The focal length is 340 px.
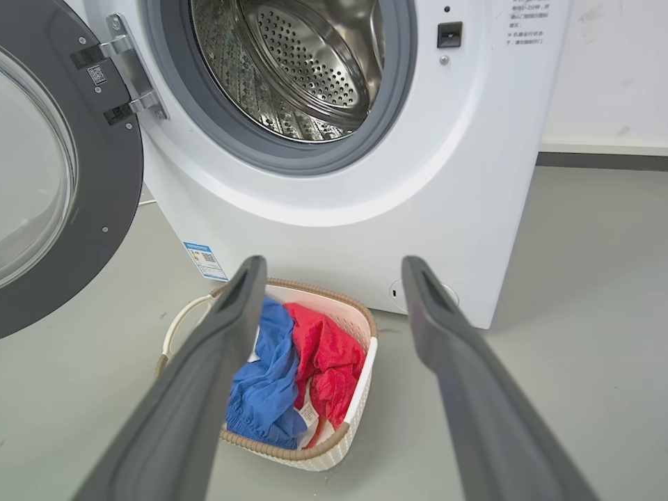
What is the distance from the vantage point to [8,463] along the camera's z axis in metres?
0.573

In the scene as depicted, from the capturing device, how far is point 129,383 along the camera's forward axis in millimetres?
653

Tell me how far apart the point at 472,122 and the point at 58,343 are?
3.098 ft

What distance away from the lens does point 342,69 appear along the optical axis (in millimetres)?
739

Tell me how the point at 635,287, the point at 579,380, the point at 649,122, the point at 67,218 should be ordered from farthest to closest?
the point at 649,122 → the point at 635,287 → the point at 579,380 → the point at 67,218

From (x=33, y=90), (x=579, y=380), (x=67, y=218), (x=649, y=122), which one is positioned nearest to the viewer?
(x=33, y=90)

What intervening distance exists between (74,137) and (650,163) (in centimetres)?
121.4

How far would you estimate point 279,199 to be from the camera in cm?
54.8

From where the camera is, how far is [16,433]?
0.612 m

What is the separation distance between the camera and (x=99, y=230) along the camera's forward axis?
47.9 centimetres

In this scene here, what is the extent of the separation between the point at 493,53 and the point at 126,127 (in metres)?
0.462

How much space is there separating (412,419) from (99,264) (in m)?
0.530

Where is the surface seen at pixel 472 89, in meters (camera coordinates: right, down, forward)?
(0.140, -0.164, 0.347)

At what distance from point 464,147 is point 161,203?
53.5 cm

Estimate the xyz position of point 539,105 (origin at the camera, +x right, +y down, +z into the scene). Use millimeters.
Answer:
(196, -139, 325)

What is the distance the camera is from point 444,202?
0.436 metres

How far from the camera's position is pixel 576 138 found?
87.0 centimetres

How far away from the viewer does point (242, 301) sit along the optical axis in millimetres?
90

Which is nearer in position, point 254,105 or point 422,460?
point 422,460

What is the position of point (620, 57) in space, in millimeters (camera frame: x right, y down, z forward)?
(627, -423, 728)

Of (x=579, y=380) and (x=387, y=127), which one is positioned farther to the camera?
(x=579, y=380)

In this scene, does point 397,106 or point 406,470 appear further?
point 406,470

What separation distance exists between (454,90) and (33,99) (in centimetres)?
46.7
